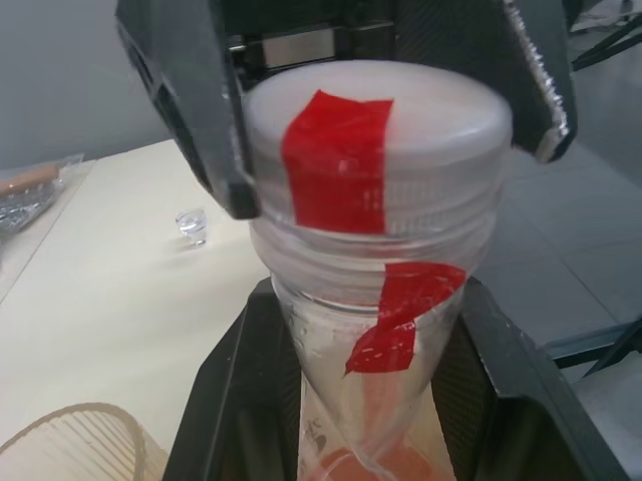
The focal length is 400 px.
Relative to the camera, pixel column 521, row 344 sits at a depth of 6.0 centimeters.
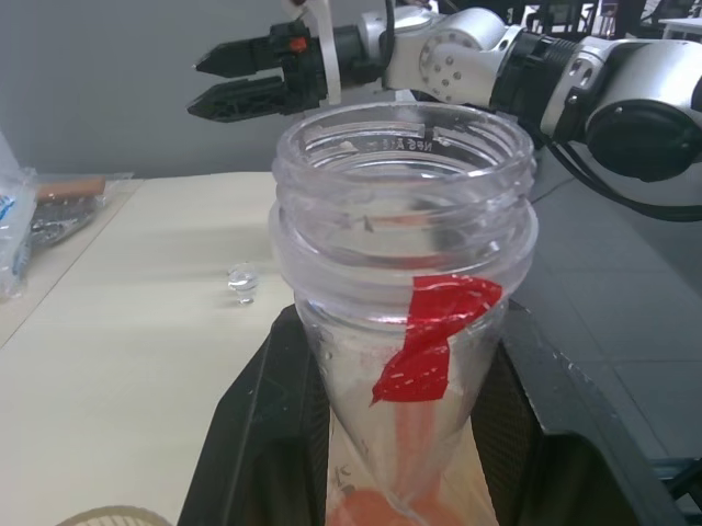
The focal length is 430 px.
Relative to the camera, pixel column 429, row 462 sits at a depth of 8.1 centimeters.
